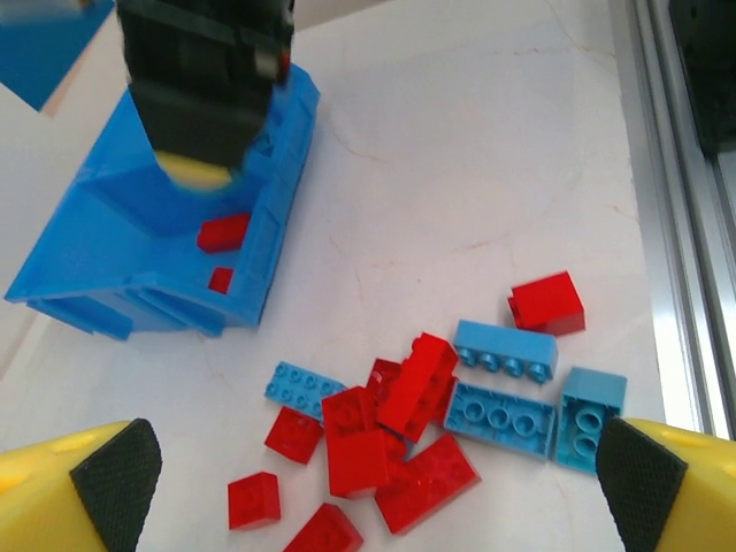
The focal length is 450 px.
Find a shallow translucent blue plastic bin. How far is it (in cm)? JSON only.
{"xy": [116, 267], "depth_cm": 52.1}
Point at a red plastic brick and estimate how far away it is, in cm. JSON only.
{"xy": [254, 505], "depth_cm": 31.5}
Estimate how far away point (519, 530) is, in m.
0.265
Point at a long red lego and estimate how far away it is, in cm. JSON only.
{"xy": [407, 408], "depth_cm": 27.3}
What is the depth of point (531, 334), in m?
0.288
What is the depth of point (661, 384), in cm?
27.4
